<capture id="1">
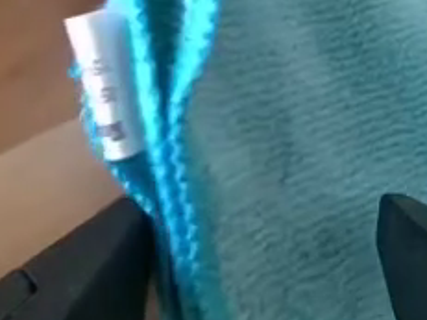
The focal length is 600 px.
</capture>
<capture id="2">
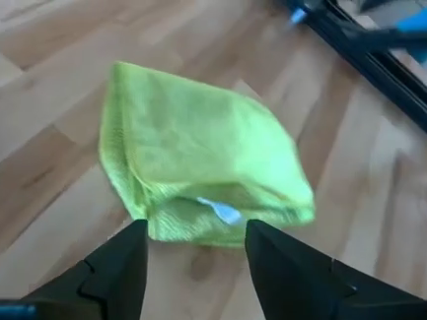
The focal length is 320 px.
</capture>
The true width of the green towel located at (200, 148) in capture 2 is 19.1cm.
